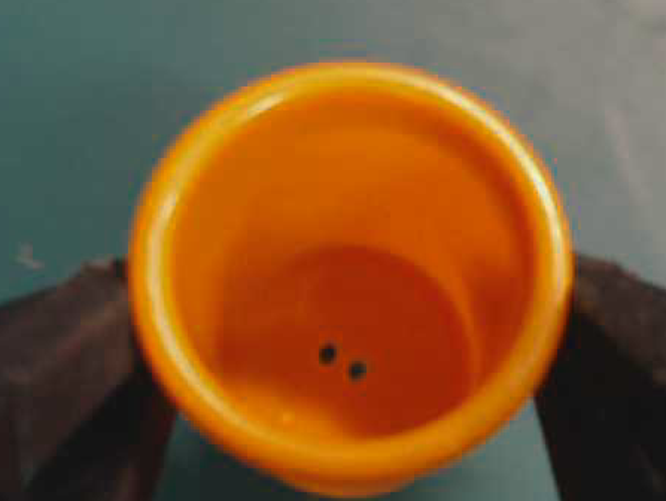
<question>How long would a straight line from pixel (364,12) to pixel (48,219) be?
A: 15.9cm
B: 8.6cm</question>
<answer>B</answer>
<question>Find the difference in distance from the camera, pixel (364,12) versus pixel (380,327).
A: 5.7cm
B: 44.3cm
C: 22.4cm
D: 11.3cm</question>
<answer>A</answer>
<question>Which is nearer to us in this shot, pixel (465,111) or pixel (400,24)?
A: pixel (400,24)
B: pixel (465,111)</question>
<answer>B</answer>
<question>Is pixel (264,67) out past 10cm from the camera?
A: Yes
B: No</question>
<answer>A</answer>
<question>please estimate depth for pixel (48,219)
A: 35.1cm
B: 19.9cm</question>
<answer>B</answer>
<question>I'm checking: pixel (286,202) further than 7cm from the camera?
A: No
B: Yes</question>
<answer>B</answer>
